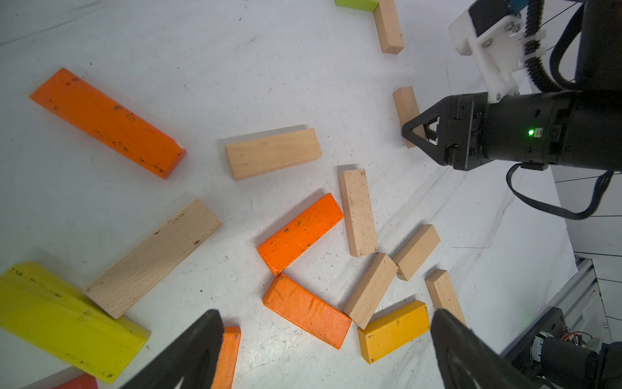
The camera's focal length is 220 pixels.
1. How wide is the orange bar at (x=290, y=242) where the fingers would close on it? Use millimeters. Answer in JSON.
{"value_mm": 29}
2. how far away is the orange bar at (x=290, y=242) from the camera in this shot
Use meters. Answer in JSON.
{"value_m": 0.205}
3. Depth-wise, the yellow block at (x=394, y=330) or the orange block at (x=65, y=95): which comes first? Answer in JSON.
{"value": "orange block"}
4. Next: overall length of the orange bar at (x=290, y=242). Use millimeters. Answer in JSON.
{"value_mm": 88}
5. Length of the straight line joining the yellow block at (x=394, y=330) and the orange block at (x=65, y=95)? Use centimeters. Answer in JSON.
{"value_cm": 34.0}
